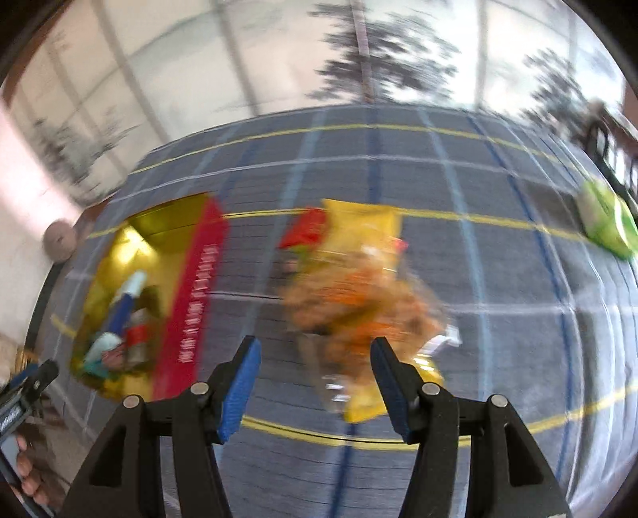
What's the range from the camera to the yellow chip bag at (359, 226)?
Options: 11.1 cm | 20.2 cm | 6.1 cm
20.2 cm
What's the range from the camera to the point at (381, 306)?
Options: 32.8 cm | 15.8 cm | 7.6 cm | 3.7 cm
15.8 cm
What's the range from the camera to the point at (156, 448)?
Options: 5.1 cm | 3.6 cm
5.1 cm
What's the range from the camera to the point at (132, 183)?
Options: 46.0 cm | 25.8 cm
46.0 cm
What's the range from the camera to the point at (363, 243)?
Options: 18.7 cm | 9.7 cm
18.7 cm
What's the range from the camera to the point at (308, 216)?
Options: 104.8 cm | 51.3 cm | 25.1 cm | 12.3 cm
25.1 cm
